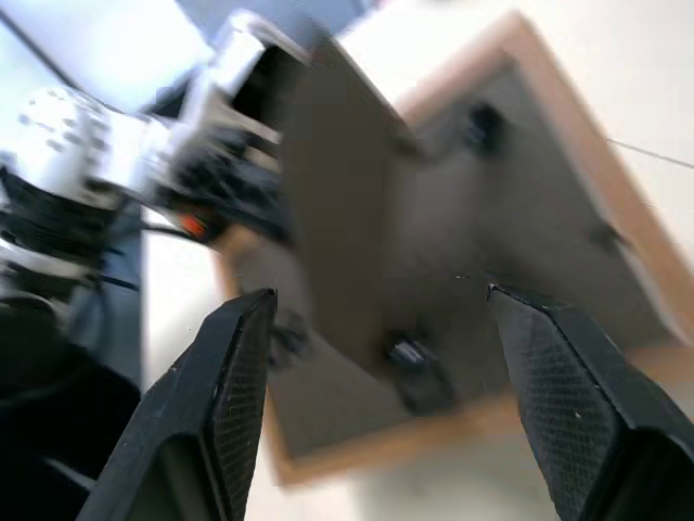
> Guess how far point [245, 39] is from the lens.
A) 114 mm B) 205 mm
B
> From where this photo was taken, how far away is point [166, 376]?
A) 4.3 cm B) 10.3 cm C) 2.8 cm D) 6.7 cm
D
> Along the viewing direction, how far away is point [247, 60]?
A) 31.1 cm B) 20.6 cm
B
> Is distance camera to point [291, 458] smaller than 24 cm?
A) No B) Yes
B
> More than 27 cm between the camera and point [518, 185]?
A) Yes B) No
B
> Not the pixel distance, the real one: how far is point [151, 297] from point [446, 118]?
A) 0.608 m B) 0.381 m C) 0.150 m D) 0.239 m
B
